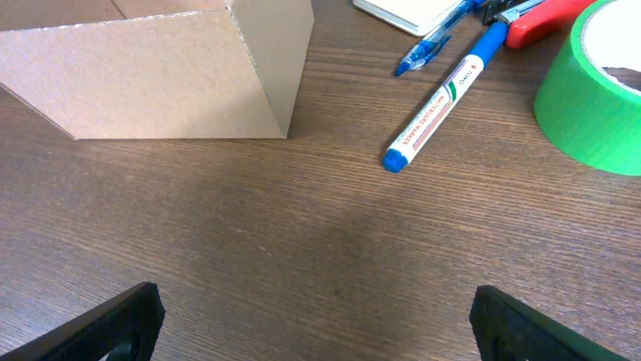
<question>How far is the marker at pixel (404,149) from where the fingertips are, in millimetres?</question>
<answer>~125 mm.</answer>
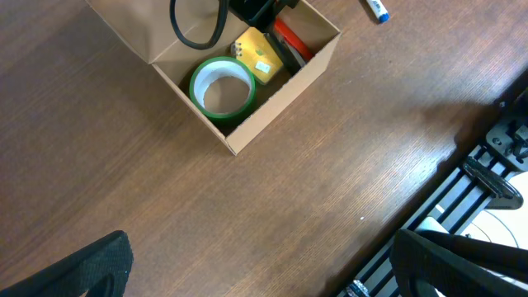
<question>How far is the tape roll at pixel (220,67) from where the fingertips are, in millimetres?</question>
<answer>~334 mm.</answer>
